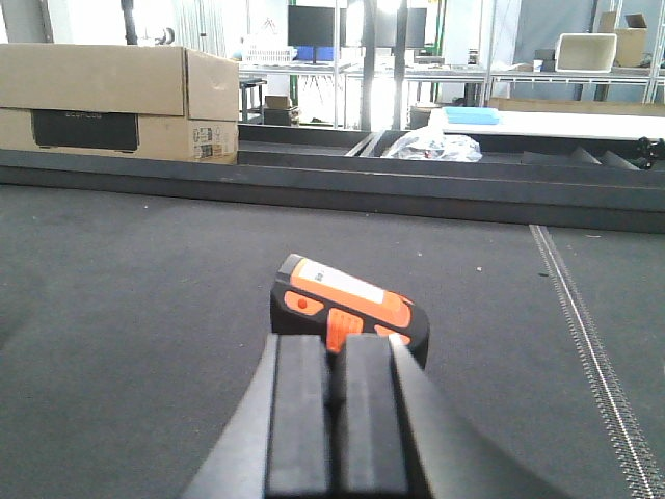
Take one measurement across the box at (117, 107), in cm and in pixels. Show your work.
Physical span ≈ 22.3 cm
Edges: (115, 155), (121, 45)
Span in pixels = √((121 - 115)² + (155 - 45)²) = 110 px
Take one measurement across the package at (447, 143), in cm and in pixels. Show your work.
Physical span ≈ 27.4 cm
Edges: (396, 141), (479, 145)
Span in pixels = √((479 - 396)² + (145 - 141)²) = 83 px
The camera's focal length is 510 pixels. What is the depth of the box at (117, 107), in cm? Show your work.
Distance from the camera = focal length × physical span / span in pixels = 510 × 22.3 / 110 = 103.4 cm
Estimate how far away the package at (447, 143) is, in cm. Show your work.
Distance from the camera = focal length × physical span / span in pixels = 510 × 27.4 / 83 = 168.4 cm
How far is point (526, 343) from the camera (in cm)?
58.3
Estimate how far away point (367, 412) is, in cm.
9.3
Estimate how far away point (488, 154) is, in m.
1.837
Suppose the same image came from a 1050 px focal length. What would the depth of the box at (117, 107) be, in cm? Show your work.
Distance from the camera = focal length × physical span / span in pixels = 1050 × 22.3 / 110 = 212.9 cm
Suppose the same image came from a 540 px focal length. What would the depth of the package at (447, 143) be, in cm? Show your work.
Distance from the camera = focal length × physical span / span in pixels = 540 × 27.4 / 83 = 178.3 cm
